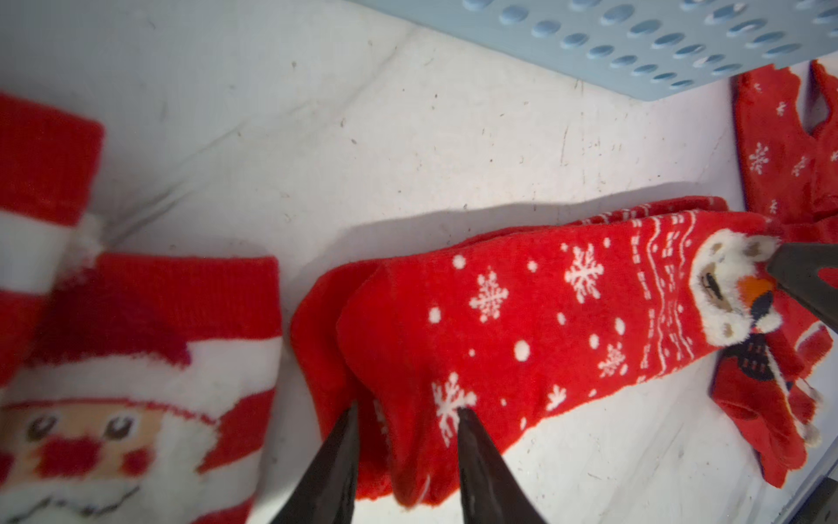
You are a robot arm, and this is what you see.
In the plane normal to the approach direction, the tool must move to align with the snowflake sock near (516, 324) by thirty-seven millimetres to the right and twenty-one millimetres up.
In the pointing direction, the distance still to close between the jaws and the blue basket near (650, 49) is seventy-four millimetres.
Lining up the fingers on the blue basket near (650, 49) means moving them ninety-three millimetres to the right and one hundred four millimetres up.
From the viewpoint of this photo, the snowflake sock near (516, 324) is one hundred four millimetres away.
